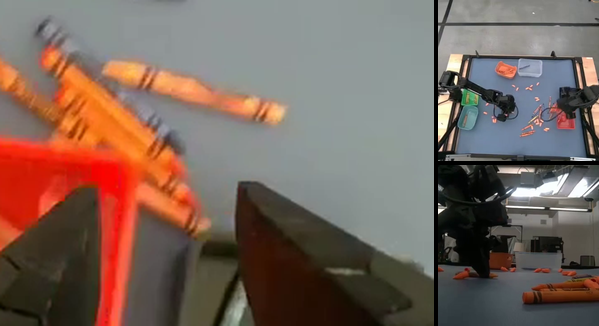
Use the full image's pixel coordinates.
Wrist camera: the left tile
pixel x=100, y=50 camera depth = 25.0 cm
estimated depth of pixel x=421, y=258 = 32.7 cm
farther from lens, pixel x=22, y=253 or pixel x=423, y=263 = pixel x=423, y=263
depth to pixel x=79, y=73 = 24.3 cm
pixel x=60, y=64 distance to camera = 23.9 cm
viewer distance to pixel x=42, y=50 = 24.0 cm
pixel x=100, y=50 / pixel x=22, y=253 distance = 19.1 cm
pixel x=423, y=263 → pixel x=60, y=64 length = 22.6 cm
